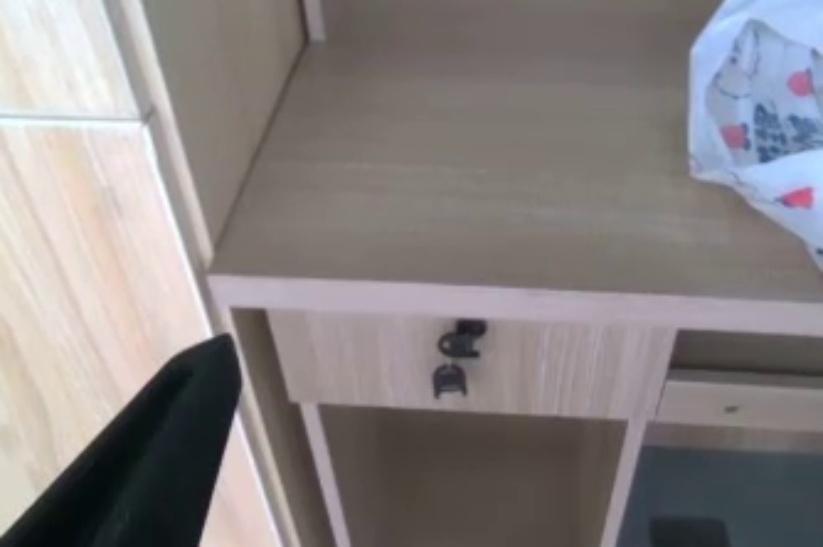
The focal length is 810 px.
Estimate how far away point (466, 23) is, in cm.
70.4
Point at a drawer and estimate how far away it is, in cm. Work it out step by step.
Pixel: (360, 360)
Edge pixels: (282, 357), (664, 374)
Size in the image = √((664 − 282)² + (374 − 357)²) = 382 px
True size ≈ 26.8 cm
Depth = focal length × true size ÷ size in the image = 810 × 26.8 ÷ 382 = 56.8 cm
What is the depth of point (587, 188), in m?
0.565
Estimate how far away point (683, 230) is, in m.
0.539
